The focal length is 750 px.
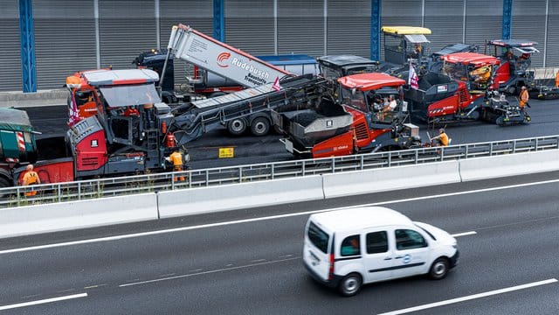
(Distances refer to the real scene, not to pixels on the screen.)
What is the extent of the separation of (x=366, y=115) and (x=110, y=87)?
802 cm

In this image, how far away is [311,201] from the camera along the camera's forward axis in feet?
68.4

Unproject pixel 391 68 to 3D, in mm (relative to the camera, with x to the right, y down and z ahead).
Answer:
(5263, -4157, 35188)

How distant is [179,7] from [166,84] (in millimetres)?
6793

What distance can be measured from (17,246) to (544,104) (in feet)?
86.6

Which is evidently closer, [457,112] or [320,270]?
[320,270]

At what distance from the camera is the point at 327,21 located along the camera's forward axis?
41156 mm

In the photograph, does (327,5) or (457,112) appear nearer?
(457,112)

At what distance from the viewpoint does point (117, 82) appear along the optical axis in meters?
21.0

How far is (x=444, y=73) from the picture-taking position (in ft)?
107

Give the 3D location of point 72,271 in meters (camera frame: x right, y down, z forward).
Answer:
(-4.32, 2.37, 15.62)

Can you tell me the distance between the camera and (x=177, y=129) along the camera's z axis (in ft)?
78.5

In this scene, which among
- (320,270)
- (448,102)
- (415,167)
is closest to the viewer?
(320,270)

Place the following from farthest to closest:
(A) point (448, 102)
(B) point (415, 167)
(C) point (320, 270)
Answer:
(A) point (448, 102) > (B) point (415, 167) > (C) point (320, 270)

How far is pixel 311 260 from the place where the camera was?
14.8 m

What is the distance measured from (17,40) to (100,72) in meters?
14.6

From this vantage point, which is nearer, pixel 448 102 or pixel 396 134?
pixel 396 134

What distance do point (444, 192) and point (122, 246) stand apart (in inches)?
374

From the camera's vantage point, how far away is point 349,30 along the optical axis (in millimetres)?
41812

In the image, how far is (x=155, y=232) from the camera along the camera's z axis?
716 inches

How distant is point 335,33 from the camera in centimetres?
4147

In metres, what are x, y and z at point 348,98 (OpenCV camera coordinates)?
(2.27, -1.96, 24.89)

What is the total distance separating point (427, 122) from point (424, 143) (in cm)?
522
